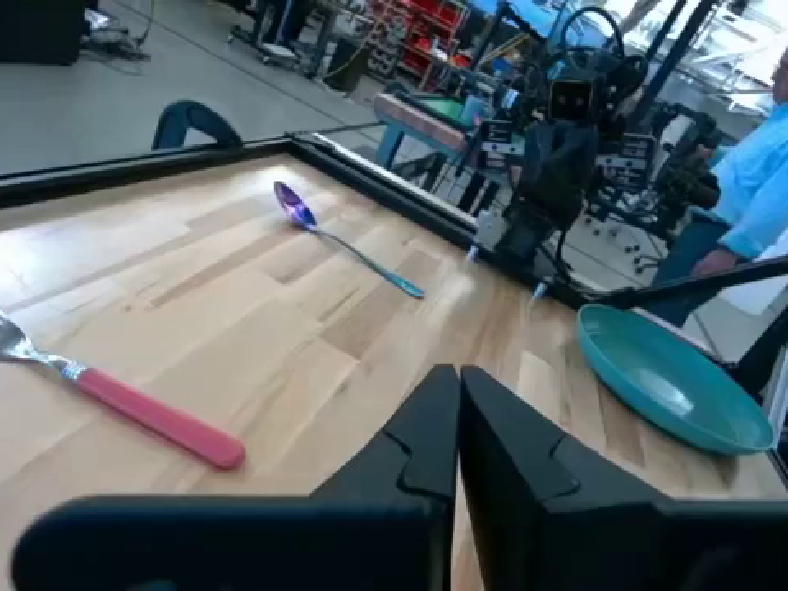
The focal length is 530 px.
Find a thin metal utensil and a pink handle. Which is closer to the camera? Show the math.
Thin metal utensil: pixel (291, 202), depth ≈ 58.3 cm
Pink handle: pixel (207, 442), depth ≈ 28.5 cm
Depths: 28.5 < 58.3
Closer to the camera: pink handle
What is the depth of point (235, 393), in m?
0.33
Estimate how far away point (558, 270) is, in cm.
76.0
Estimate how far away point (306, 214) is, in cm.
58.5
